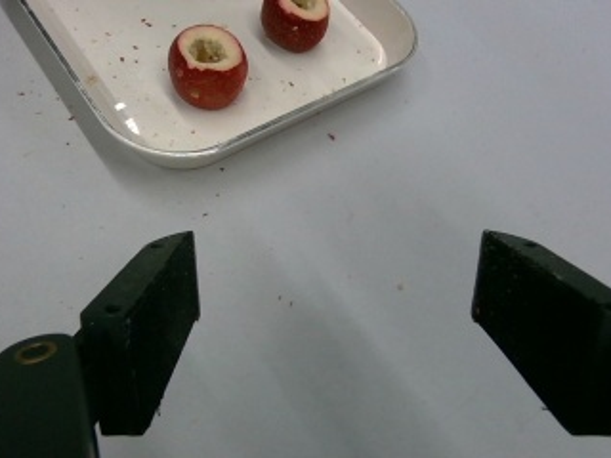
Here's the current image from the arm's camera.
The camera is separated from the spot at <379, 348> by 145 mm.
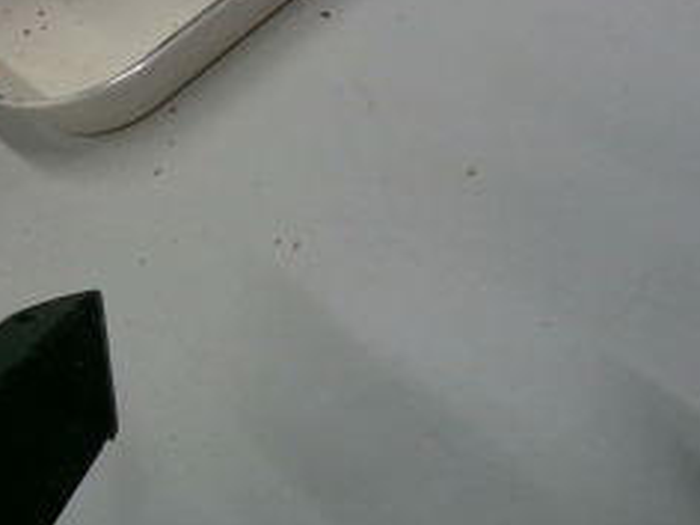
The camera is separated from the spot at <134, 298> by 144 mm.
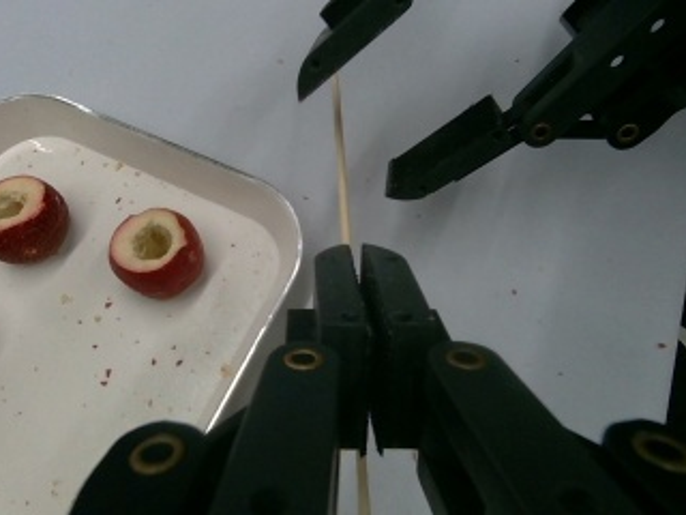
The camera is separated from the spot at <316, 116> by 206 mm.
